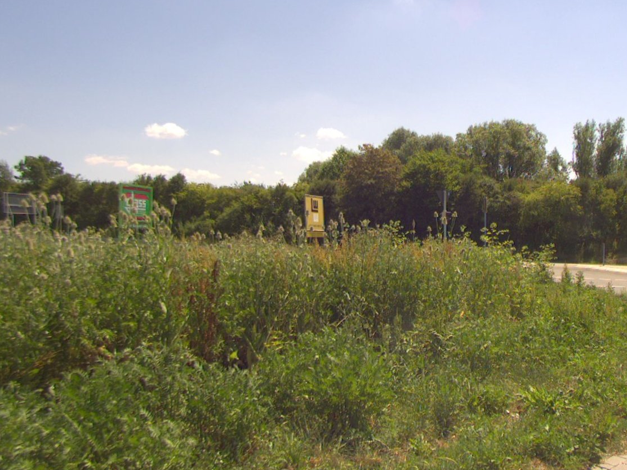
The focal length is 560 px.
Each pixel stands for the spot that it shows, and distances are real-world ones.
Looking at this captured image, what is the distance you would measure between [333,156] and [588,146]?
1246 inches

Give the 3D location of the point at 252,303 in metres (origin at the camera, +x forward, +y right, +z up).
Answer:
(5.81, -0.60, -0.67)

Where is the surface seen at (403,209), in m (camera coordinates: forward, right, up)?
(54.54, 8.93, 2.42)

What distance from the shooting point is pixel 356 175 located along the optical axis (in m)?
55.1

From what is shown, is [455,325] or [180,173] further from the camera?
[180,173]

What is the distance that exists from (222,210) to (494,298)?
183 ft

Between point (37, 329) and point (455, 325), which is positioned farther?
point (455, 325)

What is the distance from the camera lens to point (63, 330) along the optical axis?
4758 millimetres

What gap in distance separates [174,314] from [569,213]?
163ft

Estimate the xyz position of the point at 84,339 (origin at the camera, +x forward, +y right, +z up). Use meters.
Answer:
(4.62, -1.76, -0.79)

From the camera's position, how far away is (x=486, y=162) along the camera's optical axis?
57.3 metres

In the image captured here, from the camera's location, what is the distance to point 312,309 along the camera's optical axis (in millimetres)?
6340

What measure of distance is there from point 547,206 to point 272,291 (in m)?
47.1

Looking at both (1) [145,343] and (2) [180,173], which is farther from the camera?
(2) [180,173]

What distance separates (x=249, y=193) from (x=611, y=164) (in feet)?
130

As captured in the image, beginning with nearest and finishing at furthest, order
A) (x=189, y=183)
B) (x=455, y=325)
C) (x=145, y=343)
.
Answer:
(x=145, y=343)
(x=455, y=325)
(x=189, y=183)

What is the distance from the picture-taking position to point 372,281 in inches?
257

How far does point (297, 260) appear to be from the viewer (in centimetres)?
654

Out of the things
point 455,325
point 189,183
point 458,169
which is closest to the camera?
point 455,325

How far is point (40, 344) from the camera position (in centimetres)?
467

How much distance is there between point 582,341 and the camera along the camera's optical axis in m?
7.09

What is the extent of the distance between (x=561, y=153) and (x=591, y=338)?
200ft

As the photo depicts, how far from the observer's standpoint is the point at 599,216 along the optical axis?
49.4 metres
